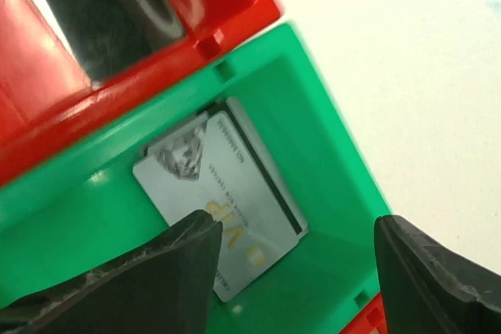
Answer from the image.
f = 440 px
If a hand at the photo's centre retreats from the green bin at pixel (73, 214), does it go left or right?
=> right
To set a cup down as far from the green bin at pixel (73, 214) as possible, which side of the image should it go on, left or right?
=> right
